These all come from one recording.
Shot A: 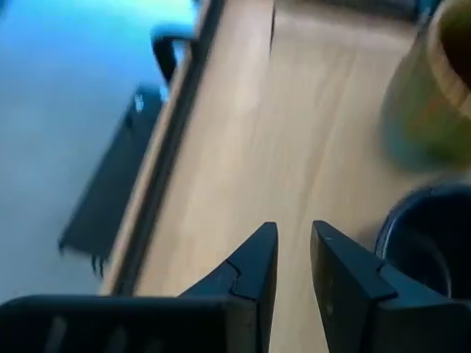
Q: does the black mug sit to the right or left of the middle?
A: Right.
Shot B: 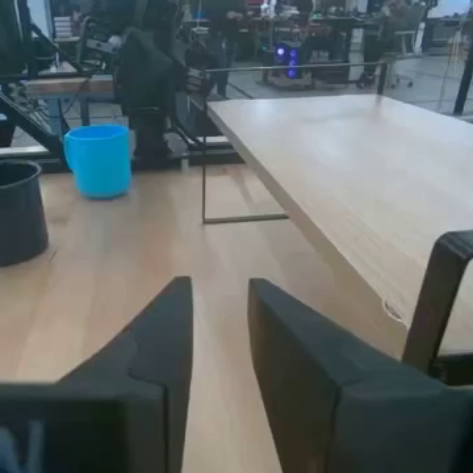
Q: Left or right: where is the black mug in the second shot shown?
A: Left.
